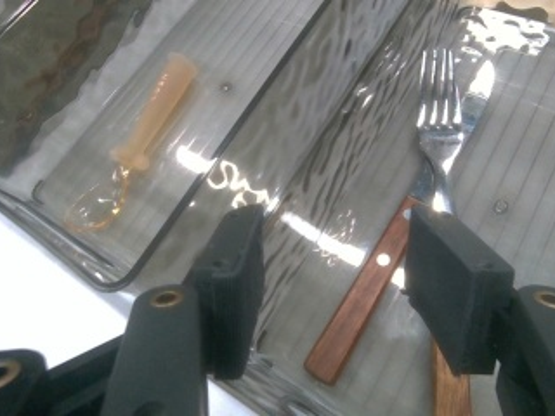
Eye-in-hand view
Find the depth of the point at <365, 295>. Roughly is fine. Spell it out.
Answer:
one hundred eighty-five millimetres
How far does the point at <89, 139> lie from the point of view of this shot? Roughly is fine. Spell it out.
Answer:
two hundred sixty-four millimetres
What's the depth of the point at <156, 314> in this frame? Roughly is fine. Spell it out.
Answer:
sixty-four millimetres
Estimate depth: the point at <21, 66>. Roughly is fine. Spell it out.
Answer:
two hundred eighteen millimetres
In this image, is the point at <505, 143> over 80 millimetres away from the camera? True or false?
Answer:
true
distance the point at <32, 110> and the point at <448, 49>
Roughly is fine. Spell it out.
Answer:
two hundred fifty-eight millimetres
Give me the direct distance from the point at <156, 314> to the point at <21, 66>. Roughly is fine. Spell it out.
Answer:
two hundred nineteen millimetres
